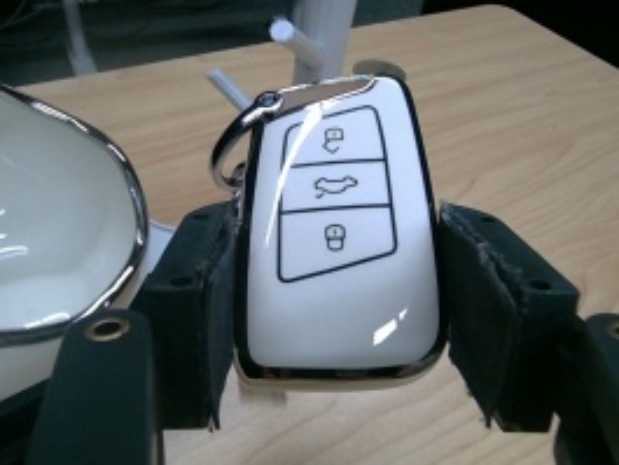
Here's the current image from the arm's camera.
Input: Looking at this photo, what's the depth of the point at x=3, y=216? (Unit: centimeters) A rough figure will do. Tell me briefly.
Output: From the viewpoint of this photo, the point at x=3, y=216 is 23 cm away.
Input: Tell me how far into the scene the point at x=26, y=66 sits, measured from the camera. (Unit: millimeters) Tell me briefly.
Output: Seen from the camera, the point at x=26, y=66 lies at a depth of 1504 mm.
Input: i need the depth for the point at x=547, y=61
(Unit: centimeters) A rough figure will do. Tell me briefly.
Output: From where the picture was taken, the point at x=547, y=61 is about 52 cm away.
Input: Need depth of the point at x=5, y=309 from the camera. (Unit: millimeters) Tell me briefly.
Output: From the viewpoint of this photo, the point at x=5, y=309 is 237 mm away.
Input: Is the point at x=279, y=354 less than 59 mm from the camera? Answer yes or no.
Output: no
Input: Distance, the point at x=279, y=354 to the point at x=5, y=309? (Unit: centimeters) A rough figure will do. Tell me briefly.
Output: Going straight from the point at x=279, y=354 to the point at x=5, y=309 covers 20 cm.
